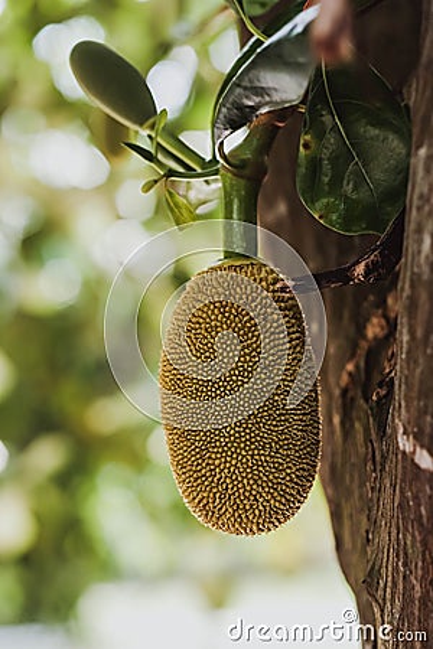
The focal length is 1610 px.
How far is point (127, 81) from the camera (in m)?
1.18
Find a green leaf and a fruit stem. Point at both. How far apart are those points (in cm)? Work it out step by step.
Green leaf: pixel (354, 150), depth: about 105.7 cm
Fruit stem: pixel (246, 182), depth: about 114.0 cm
Offset across the image: about 7.1 cm
Depth offset = 114.0 - 105.7 = 8.3 cm
Total distance = sqrt(offset across the image^2 + depth offset^2) = sqrt(7.1^2 + 8.3^2) = 10.9 cm
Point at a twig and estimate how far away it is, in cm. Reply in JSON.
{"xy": [361, 266], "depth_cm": 103.8}
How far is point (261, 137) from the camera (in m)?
1.13
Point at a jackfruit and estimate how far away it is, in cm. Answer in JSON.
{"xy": [220, 408], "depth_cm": 106.1}
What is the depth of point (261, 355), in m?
1.06
